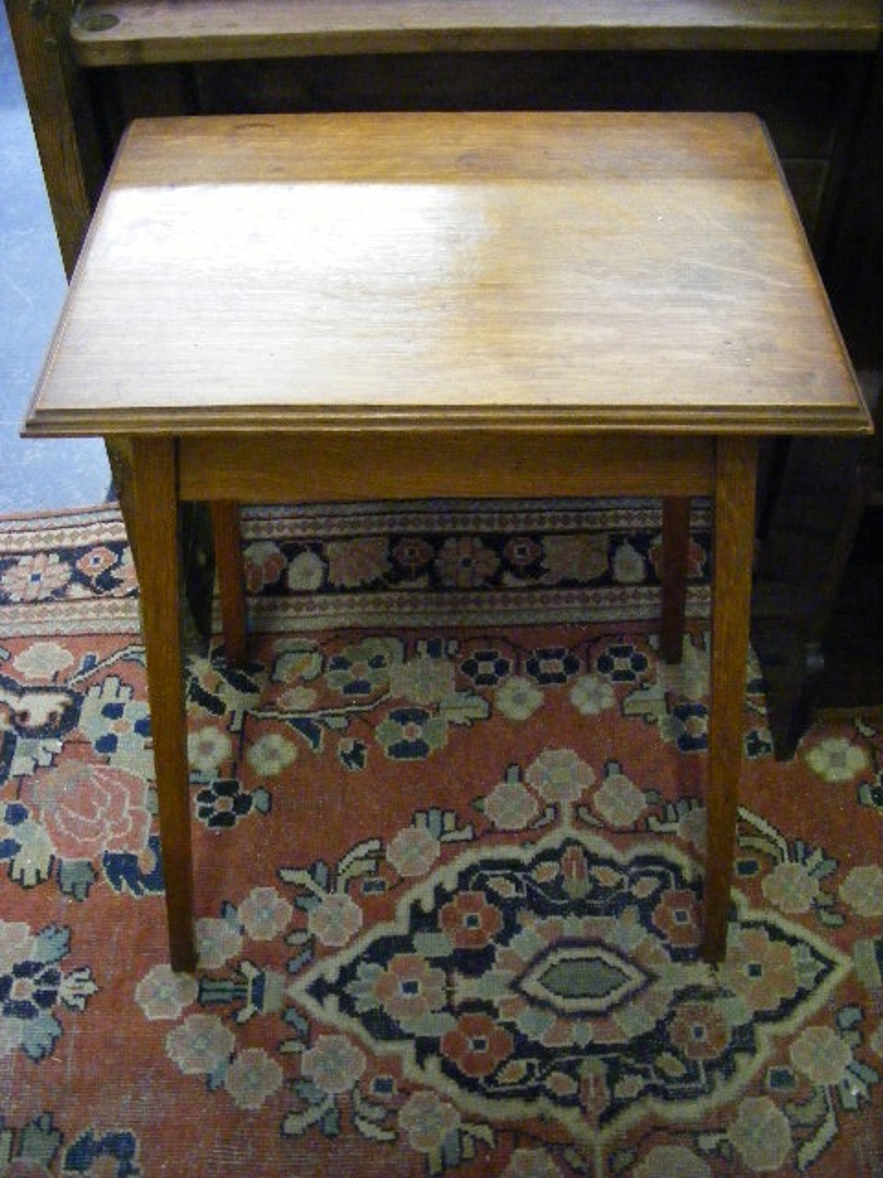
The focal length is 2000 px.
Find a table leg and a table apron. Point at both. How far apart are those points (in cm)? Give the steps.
Table leg: pixel (164, 674), depth ≈ 180.8 cm
Table apron: pixel (442, 466), depth ≈ 170.4 cm
Difference across the image ≈ 31.0 cm
Depth difference = 180.8 − 170.4 = 10.4 cm
Straight-line distance = √(difference across the image² + depth difference²) = √(31.0² + 10.4²) = 32.7 cm
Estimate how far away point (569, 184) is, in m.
1.836
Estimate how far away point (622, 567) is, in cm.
244.7
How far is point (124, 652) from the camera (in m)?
2.345
